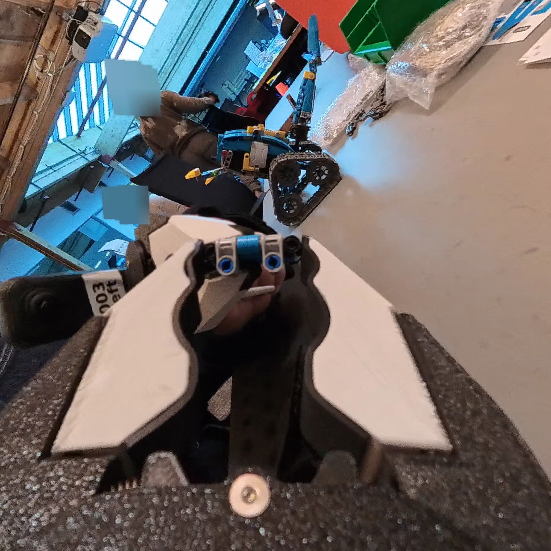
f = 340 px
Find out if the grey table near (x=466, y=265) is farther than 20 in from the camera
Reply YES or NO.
NO
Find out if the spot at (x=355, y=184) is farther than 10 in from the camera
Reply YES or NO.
YES
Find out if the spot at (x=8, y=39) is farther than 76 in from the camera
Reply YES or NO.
YES
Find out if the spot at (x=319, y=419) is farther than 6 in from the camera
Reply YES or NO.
NO
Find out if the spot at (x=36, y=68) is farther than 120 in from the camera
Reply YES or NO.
YES
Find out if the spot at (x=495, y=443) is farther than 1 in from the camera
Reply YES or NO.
YES
